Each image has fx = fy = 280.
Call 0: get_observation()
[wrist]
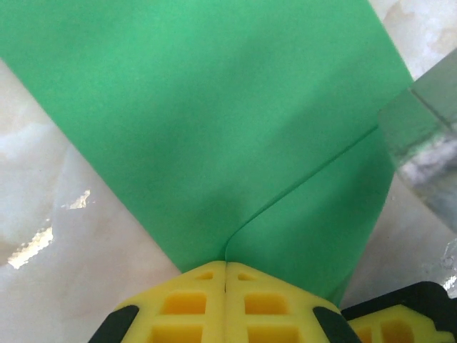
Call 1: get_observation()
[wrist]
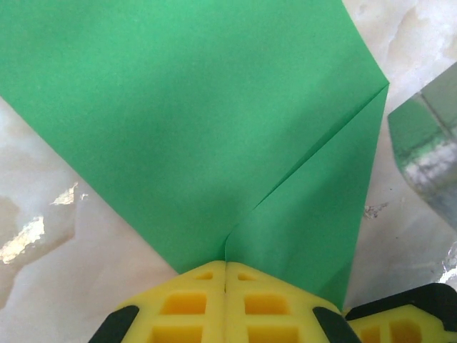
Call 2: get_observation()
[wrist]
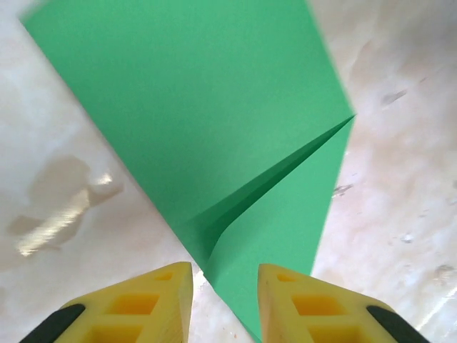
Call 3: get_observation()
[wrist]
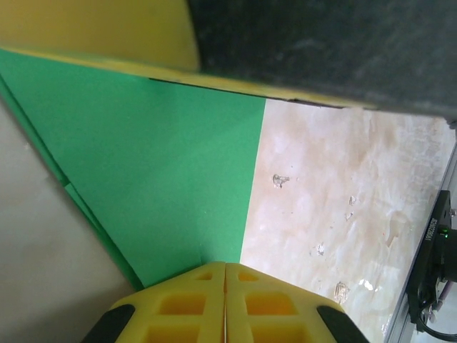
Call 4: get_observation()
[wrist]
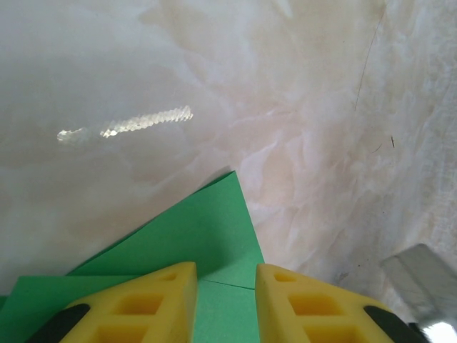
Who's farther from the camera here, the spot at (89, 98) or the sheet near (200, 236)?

The sheet near (200, 236)

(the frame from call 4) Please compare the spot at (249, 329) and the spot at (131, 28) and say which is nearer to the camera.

The spot at (131, 28)

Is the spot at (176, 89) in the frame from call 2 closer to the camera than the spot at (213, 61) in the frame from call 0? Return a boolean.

False

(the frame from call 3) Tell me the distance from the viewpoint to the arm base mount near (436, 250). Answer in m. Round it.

0.33 m

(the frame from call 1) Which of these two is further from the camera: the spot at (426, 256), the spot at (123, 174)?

The spot at (426, 256)

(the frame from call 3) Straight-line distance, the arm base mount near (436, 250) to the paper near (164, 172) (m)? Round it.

0.37 m

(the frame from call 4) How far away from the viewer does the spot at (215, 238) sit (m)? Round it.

0.10 m

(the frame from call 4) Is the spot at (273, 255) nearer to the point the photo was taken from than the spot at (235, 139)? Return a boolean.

False

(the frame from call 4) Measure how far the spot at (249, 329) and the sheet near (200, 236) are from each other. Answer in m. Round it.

0.05 m

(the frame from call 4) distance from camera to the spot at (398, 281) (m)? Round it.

0.11 m

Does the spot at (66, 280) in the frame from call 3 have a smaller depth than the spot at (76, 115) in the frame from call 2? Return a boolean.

True

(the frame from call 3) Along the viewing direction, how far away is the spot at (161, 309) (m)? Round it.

0.07 m

